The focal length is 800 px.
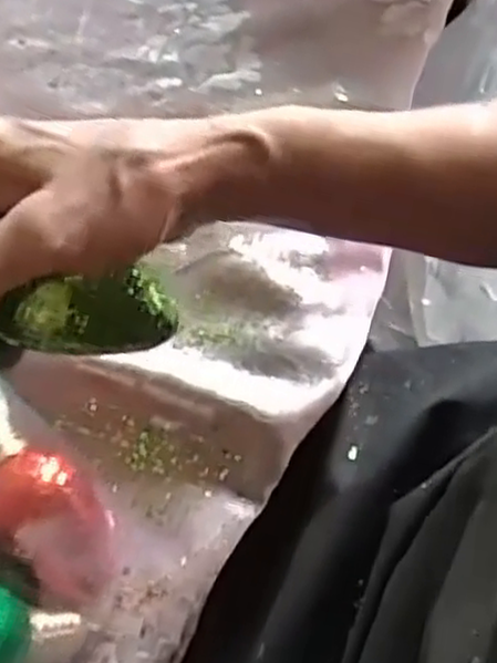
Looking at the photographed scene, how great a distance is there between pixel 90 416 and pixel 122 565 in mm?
79

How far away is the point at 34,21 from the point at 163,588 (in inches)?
16.21

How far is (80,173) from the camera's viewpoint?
10.18 inches

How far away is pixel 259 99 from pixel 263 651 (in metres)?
0.345

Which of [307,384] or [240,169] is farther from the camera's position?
[307,384]

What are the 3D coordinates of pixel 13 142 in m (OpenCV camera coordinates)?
(-0.075, -0.063, 0.268)

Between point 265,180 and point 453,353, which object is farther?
point 453,353

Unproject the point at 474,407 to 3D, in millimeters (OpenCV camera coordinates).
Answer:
(119, 39, 419)

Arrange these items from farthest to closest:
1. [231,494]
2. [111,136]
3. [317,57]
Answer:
[317,57]
[231,494]
[111,136]

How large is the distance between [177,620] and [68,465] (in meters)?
0.090

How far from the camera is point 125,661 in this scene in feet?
1.358

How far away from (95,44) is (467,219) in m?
0.375

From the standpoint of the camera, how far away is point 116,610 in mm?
425

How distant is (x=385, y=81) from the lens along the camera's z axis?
1.815ft

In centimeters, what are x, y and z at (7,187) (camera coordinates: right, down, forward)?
(-7.8, -4.9, 27.2)

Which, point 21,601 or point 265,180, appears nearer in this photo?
point 265,180

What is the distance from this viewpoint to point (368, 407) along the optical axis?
460 millimetres

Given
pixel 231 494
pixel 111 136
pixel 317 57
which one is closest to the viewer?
pixel 111 136

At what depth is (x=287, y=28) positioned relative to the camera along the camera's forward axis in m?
0.579

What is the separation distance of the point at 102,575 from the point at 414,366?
0.194 meters

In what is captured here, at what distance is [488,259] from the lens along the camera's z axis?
1.133 ft

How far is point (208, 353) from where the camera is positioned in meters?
0.473

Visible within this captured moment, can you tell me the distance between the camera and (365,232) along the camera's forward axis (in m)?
0.326
